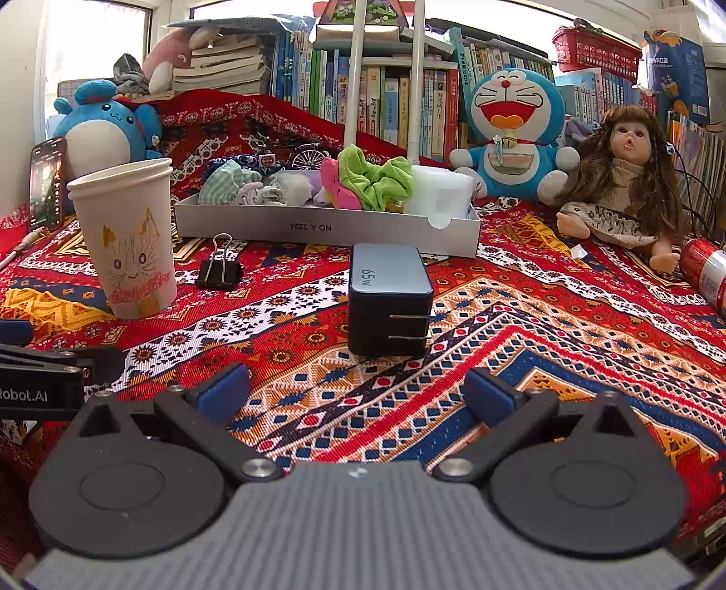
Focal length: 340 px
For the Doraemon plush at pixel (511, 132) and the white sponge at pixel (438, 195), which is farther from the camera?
the Doraemon plush
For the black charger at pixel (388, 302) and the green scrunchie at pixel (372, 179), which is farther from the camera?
the green scrunchie
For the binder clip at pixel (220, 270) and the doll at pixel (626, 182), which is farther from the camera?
the doll
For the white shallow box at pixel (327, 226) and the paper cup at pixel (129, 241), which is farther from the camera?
the white shallow box
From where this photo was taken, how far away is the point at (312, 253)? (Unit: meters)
0.285 meters
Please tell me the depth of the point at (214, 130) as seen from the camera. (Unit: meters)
0.528 meters
